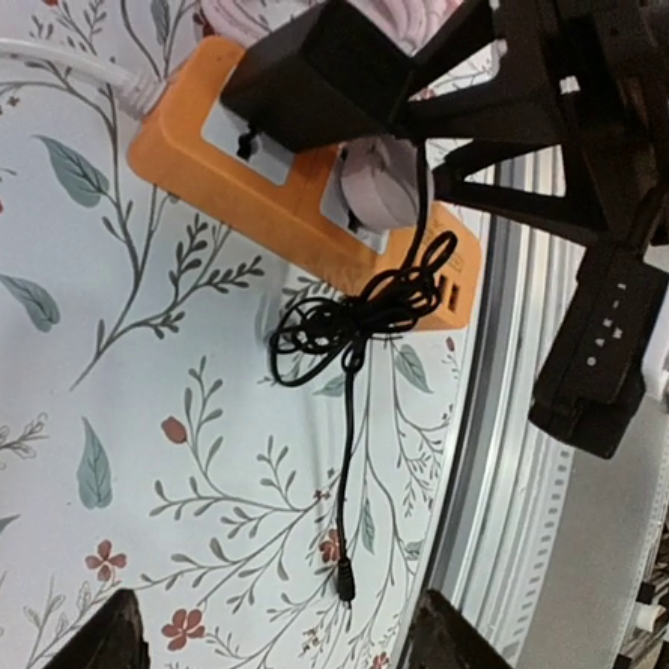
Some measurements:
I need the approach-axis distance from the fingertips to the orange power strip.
roughly 10 centimetres
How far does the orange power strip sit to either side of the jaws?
3 centimetres left
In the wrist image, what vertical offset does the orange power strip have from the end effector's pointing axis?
8 centimetres up
